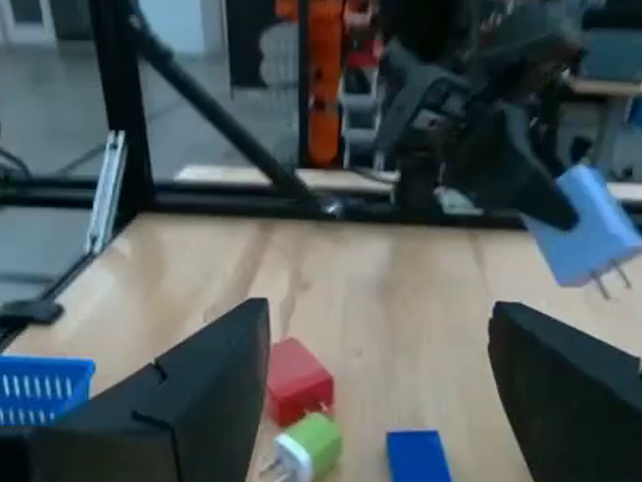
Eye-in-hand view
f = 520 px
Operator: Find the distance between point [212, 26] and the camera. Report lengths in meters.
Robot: 4.933 m
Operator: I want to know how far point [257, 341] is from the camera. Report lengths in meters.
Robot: 0.092 m
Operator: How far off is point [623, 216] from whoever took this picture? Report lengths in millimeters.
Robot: 291 mm
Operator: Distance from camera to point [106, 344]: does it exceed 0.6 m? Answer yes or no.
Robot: no
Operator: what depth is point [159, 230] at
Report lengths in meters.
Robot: 0.638 m
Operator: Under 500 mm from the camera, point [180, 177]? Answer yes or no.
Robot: no
